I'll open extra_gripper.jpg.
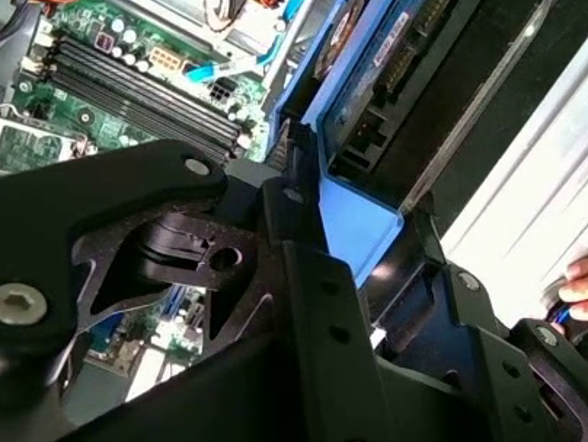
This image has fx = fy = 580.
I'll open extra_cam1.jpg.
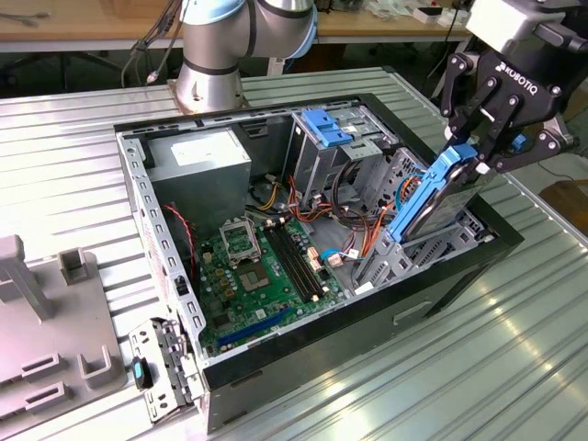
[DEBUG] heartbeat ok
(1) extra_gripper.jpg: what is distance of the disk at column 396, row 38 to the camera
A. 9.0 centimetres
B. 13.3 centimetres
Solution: B.
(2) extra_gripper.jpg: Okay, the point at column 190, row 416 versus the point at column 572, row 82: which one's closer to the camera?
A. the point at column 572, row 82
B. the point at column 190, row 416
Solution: B.
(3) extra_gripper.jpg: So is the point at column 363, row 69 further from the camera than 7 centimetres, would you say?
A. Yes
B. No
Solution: A.
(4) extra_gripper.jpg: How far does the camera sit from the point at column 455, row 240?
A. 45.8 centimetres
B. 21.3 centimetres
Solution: A.
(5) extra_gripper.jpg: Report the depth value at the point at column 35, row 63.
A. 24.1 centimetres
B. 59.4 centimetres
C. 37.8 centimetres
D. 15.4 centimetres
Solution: C.
